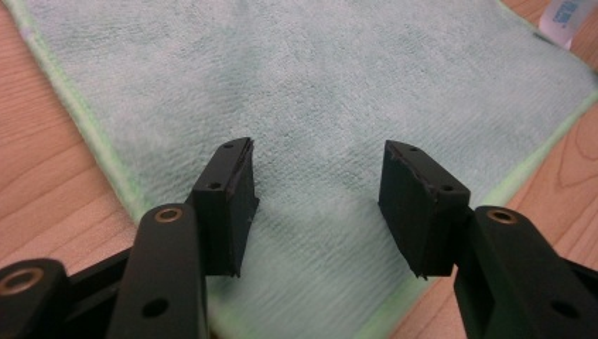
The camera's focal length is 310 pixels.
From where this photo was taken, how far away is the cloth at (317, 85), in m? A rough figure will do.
0.13
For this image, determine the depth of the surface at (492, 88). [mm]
162
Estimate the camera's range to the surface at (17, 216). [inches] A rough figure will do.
4
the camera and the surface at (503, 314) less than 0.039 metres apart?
No.
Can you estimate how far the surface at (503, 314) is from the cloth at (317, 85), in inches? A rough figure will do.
4
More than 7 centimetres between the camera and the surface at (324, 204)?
Yes.
